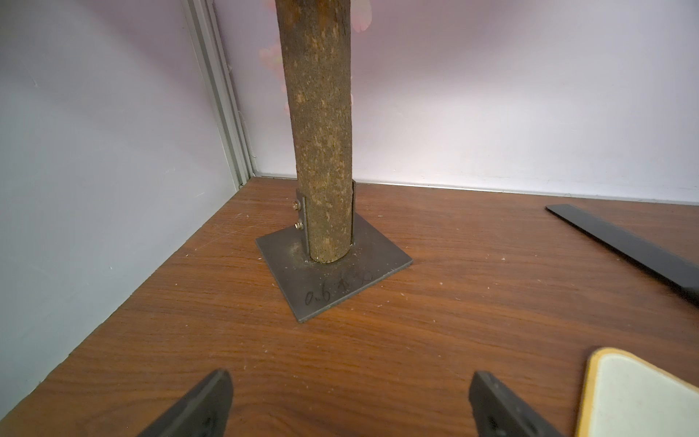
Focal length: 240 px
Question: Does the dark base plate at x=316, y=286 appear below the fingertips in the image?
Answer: no

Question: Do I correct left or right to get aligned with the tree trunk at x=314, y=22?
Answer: left

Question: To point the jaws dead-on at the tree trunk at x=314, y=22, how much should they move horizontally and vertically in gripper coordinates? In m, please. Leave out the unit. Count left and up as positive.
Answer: 0.02, 0.13

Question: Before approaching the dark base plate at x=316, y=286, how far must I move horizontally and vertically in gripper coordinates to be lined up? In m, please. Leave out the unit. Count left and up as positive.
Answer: 0.03, -0.07

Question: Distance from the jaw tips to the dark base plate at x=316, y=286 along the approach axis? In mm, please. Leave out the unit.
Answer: 133

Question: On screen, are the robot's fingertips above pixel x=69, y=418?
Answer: yes

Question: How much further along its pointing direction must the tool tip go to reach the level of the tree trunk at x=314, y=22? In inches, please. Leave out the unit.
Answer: 5

